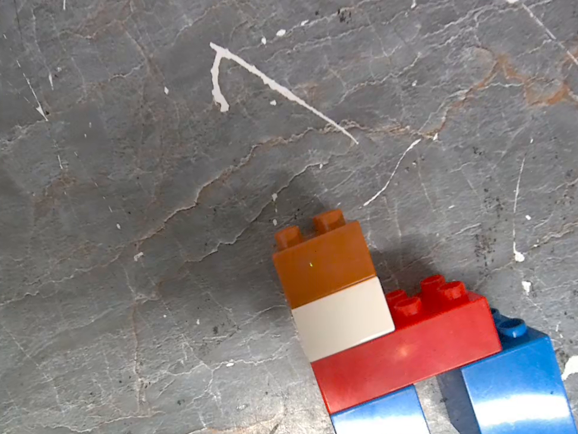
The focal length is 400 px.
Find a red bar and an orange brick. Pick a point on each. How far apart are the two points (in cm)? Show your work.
Red bar: at (446, 327), depth ≈ 13.6 cm
Orange brick: at (323, 263), depth ≈ 13.5 cm
Gap across the image ≈ 4.7 cm
Depth gap = 13.6 - 13.5 = 0.1 cm
Total distance = sqrt(gap across the image^2 + depth gap^2) = sqrt(4.7^2 + 0.1^2) = 4.7 cm
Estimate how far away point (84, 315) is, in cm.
17.4
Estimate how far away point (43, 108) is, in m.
0.165
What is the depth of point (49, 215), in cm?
17.0
